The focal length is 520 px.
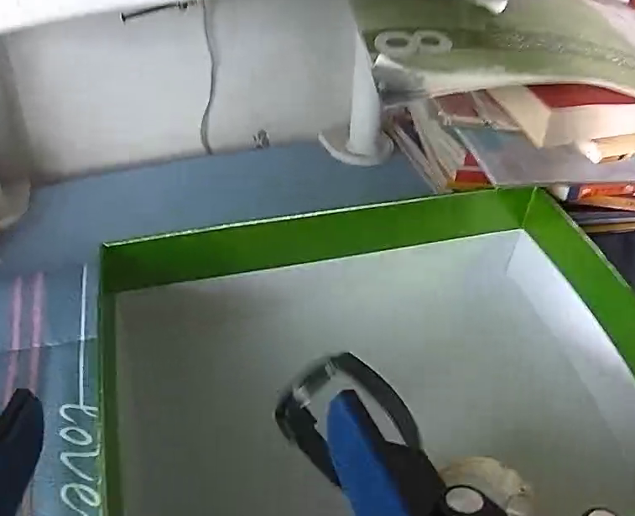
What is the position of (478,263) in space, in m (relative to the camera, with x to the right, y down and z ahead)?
(0.112, 0.003, 0.342)

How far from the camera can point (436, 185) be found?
438 millimetres

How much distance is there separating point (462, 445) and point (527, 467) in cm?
4.1

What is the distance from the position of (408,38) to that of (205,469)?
24.8cm

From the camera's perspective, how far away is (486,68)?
0.242m

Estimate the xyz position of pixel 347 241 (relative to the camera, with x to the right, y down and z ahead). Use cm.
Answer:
(1.7, -0.9, 29.3)

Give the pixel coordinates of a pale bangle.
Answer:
(485, 472)

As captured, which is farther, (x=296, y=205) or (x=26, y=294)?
(x=296, y=205)

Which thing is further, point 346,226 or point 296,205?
point 296,205

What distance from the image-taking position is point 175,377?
271 millimetres

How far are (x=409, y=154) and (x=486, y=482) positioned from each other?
0.328 meters

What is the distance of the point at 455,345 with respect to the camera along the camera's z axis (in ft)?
1.012

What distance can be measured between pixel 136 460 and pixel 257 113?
36.5 cm

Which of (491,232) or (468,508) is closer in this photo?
(468,508)

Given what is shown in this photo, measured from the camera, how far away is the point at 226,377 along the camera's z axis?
0.276 m

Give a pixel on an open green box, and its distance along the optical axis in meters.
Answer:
(267, 233), 0.270 meters

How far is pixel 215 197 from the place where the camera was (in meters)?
0.422

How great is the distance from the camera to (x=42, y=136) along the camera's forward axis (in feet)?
1.384

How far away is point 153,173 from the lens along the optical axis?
0.448 meters
